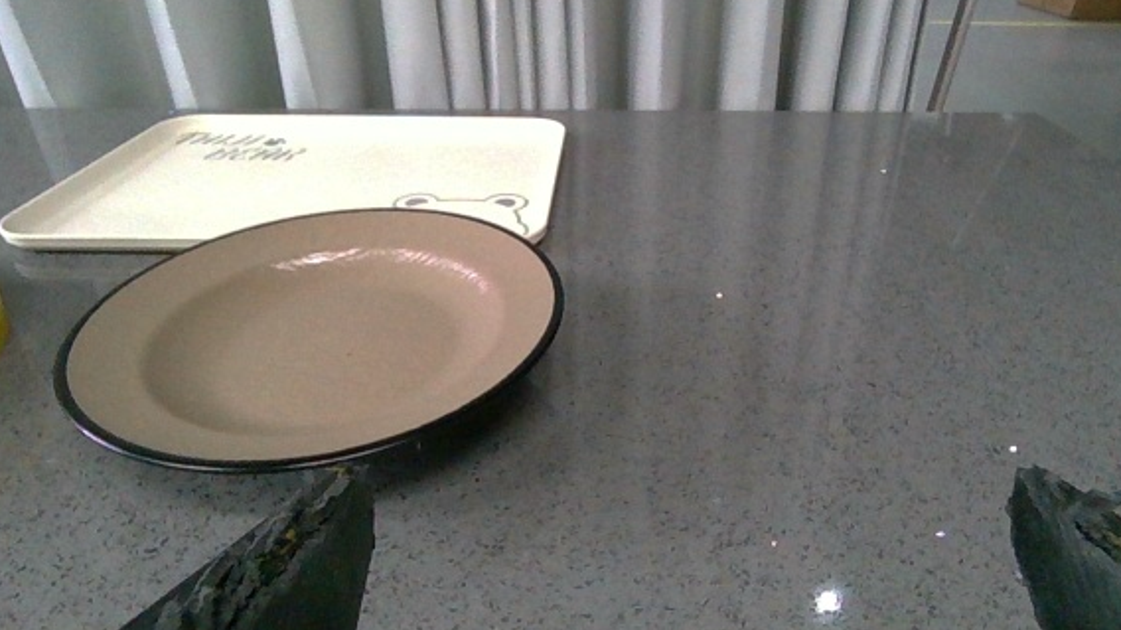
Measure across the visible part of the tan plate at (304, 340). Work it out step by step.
True span ≈ 21.7 cm
Edges: (55, 381), (561, 300)
Span in pixels = √((561 - 55)² + (381 - 300)²) = 512 px
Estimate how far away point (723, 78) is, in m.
0.816
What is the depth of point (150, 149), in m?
0.691
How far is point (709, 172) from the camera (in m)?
0.677
